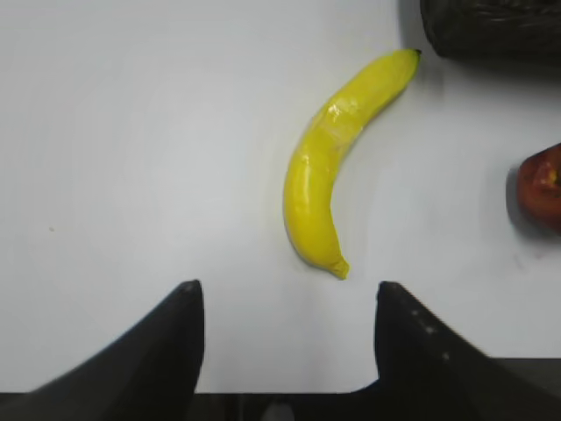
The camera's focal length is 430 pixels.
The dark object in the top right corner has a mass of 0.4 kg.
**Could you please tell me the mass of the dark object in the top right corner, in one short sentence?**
The dark object in the top right corner has a mass of 0.4 kg.

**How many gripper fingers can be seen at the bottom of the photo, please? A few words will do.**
Two gripper fingers.

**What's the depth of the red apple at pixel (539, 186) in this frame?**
About 30.1cm from the camera.

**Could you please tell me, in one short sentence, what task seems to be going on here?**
The gripper seems to be positioned to pick up a yellow banana from a white surface.

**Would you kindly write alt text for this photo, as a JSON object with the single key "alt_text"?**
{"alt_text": "A yellow banana on a white surface, with a round red object and a dark object at the right and gripper fingers at the bottom."}

